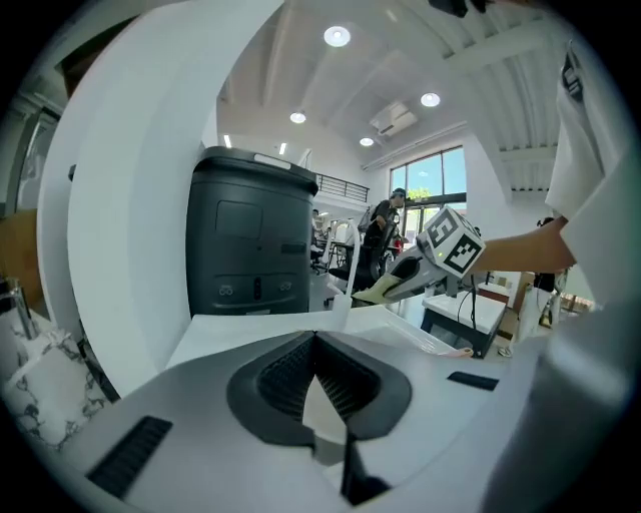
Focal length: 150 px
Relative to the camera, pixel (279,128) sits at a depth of 4.086 metres.
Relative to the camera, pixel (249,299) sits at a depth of 0.513 metres.
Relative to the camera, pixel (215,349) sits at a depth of 0.285 metres.
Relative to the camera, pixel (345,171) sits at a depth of 5.339 metres.
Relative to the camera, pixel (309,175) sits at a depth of 0.523 metres.
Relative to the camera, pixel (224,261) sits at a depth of 0.448 metres.
